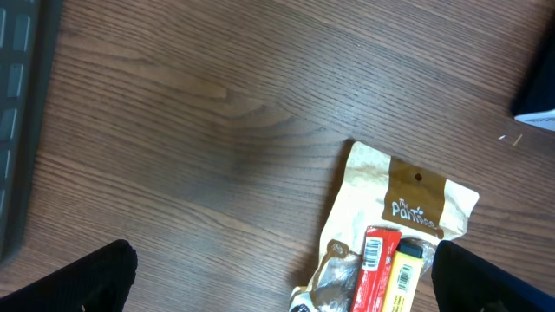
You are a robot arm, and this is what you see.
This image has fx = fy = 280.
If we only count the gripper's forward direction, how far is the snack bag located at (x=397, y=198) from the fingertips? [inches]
Roughly 5.9 inches.
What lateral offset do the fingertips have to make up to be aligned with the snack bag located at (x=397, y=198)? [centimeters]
Right: 11.2 centimeters.
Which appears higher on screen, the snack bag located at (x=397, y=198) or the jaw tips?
The snack bag located at (x=397, y=198).
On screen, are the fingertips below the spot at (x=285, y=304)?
No.
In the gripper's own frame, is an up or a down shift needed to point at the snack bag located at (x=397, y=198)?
Down.
